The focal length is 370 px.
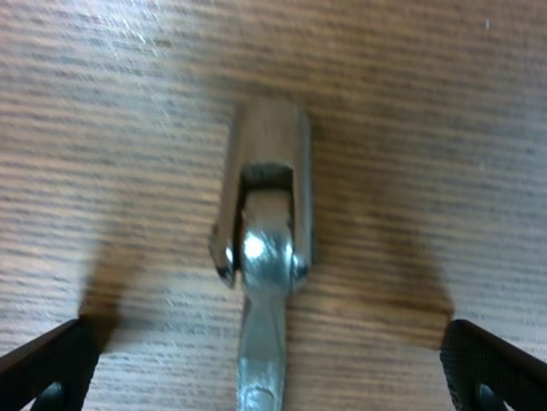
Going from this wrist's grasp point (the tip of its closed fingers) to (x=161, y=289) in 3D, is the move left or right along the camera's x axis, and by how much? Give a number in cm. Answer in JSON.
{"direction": "left", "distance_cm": 2.7}

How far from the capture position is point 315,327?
9.9cm

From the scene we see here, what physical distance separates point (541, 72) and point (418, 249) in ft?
0.152

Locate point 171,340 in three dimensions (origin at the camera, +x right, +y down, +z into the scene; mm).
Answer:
(-28, 37, 100)

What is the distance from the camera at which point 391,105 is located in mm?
80

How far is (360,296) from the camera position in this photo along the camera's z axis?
95 millimetres

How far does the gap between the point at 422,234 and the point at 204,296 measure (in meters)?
0.057

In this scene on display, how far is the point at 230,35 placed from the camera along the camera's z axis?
0.075 m

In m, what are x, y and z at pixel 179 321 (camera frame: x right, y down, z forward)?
(-0.025, 0.031, 0.098)

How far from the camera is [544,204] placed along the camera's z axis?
0.288ft

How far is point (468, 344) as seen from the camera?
84 mm

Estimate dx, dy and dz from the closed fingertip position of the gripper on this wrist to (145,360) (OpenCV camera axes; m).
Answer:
(-0.034, 0.009, 0.007)

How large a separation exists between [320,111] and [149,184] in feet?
0.139

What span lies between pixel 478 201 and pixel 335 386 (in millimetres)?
64

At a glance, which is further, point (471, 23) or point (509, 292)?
point (509, 292)

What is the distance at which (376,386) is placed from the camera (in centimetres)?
10.5

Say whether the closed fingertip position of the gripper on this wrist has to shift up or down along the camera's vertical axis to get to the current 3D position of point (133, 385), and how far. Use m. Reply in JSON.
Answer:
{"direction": "down", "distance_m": 0.017}

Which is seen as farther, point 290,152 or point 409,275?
point 409,275

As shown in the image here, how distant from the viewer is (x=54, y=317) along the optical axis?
97mm

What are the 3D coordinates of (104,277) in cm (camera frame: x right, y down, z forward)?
(-4.3, 1.8, 9.3)

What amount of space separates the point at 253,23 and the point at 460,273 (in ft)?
0.253

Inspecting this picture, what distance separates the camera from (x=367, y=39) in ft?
0.249

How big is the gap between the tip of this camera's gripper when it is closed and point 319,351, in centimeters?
1.6

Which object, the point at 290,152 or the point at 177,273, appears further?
the point at 177,273

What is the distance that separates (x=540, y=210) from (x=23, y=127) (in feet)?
0.397
